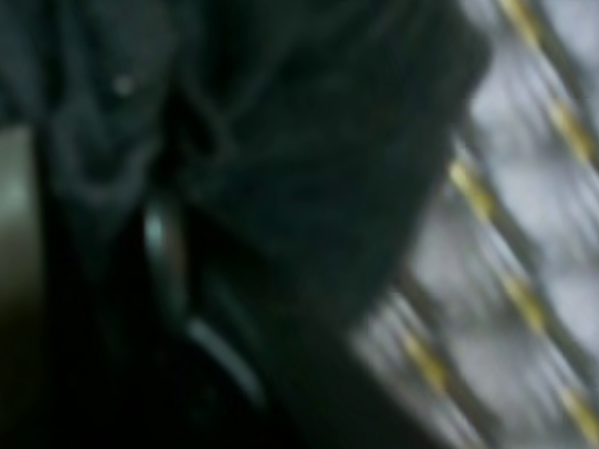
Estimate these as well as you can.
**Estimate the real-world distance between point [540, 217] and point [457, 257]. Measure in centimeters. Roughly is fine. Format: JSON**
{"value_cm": 2}

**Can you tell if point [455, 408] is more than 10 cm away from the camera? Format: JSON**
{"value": true}

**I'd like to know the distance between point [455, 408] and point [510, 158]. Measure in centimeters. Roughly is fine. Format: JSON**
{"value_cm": 6}

